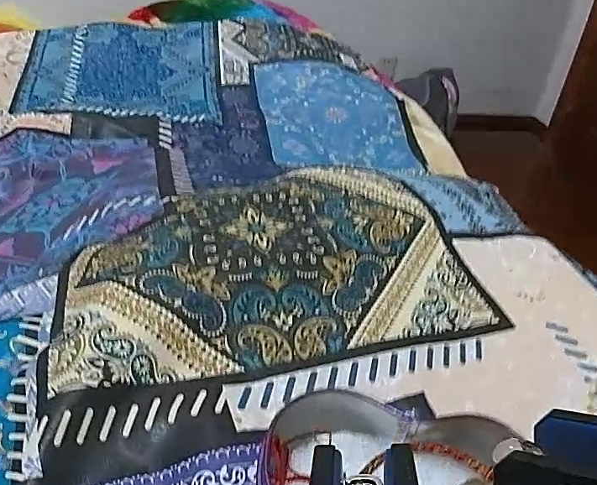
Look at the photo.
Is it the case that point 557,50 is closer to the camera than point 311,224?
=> no
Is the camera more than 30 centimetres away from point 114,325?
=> no
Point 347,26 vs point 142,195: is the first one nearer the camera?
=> no
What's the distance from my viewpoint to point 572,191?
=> about 184.0 centimetres
